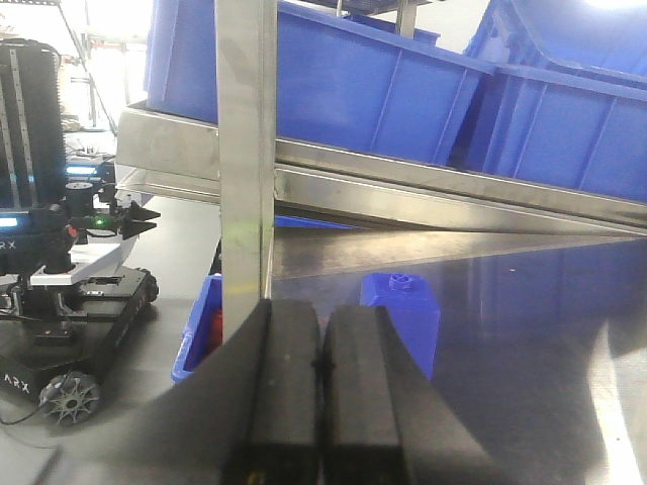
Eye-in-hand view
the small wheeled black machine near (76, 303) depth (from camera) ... 1440 millimeters
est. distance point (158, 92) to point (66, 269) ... 713 millimeters
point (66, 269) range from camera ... 1171 millimeters
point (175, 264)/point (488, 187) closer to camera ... point (488, 187)
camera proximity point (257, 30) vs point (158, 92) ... point (257, 30)
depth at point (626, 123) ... 672 millimeters
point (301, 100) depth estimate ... 670 millimeters
